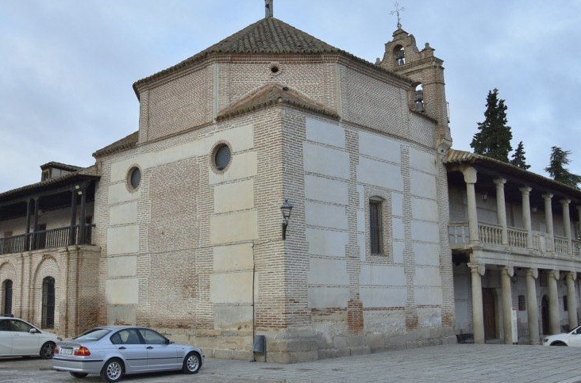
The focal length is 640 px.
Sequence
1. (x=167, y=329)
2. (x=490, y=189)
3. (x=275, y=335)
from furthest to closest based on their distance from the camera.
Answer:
(x=490, y=189) > (x=167, y=329) > (x=275, y=335)

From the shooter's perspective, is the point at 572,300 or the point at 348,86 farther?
the point at 572,300

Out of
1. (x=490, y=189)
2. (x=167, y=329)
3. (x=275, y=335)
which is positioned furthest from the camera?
(x=490, y=189)

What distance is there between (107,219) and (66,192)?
464cm

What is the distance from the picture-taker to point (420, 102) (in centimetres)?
2646

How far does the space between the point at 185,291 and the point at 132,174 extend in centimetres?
548

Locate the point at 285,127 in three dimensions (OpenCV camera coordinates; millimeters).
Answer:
(-148, -1796, 17891)

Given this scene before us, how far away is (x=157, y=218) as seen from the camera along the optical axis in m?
21.3

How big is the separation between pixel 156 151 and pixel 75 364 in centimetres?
987

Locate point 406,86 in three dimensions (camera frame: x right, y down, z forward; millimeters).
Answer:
(4080, -3693, 22799)

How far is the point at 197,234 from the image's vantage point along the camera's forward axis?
1971 cm

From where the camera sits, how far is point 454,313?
2336 cm

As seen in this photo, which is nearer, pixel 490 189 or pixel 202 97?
pixel 202 97

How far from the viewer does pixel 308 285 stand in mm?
17584

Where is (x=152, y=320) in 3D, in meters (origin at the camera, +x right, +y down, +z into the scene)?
(-4.49, 4.22, 20.81)

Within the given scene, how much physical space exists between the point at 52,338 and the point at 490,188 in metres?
18.9

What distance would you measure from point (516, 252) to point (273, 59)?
41.8ft

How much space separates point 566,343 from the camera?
22347 mm

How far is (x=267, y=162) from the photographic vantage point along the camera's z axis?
17.9 meters

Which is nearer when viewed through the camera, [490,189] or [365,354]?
[365,354]

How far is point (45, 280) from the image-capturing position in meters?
25.2

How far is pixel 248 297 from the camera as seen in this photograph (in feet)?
58.5

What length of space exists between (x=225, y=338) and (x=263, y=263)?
2.57m
